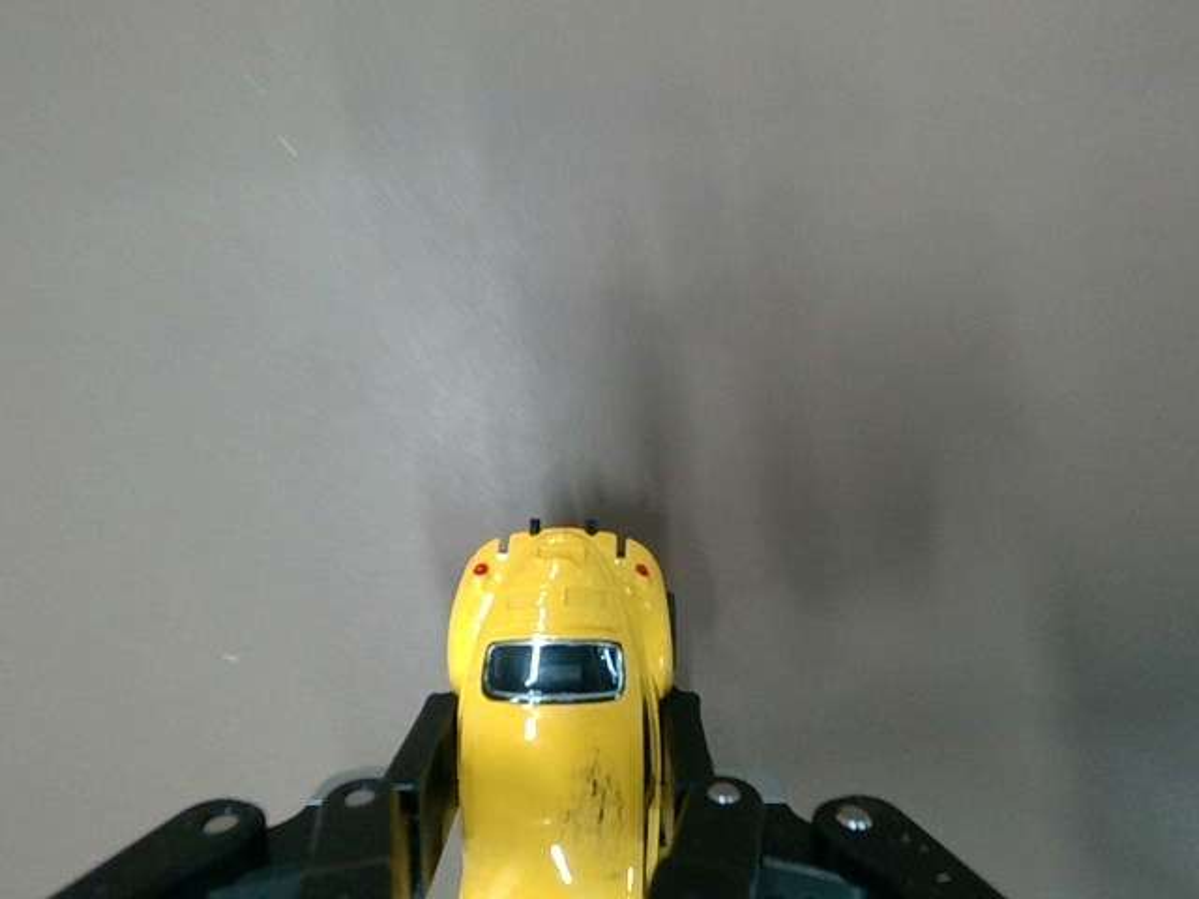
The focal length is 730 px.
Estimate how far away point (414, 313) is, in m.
0.192
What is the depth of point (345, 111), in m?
0.187
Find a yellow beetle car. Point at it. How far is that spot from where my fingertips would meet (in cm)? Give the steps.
Where the fingertips would meet: at (559, 732), depth ≈ 16.4 cm
Yellow beetle car: at (559, 650), depth ≈ 13.0 cm
Forward = object depth - fingertip depth = 13.0 - 16.4 = -3.4 cm
Right of the fingertips ≈ 0.2 cm
Down from the fingertips ≈ -2.8 cm
Distance = √(forward² + right² + down²) = √((-3.4)² + 0.2² + (-2.8)²) = 4.4 cm
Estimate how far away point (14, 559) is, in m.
0.200
